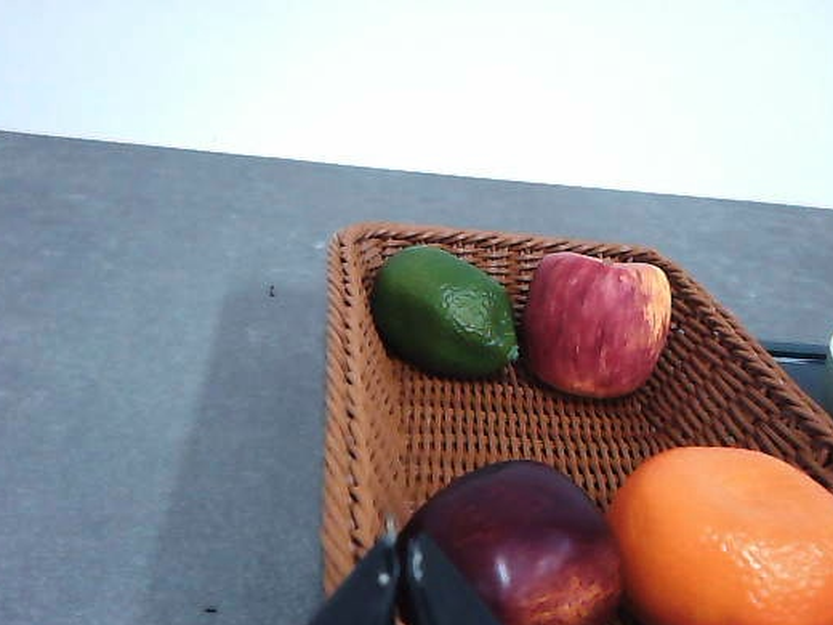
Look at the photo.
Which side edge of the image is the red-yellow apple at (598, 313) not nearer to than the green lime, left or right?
left
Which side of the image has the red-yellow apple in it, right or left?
right
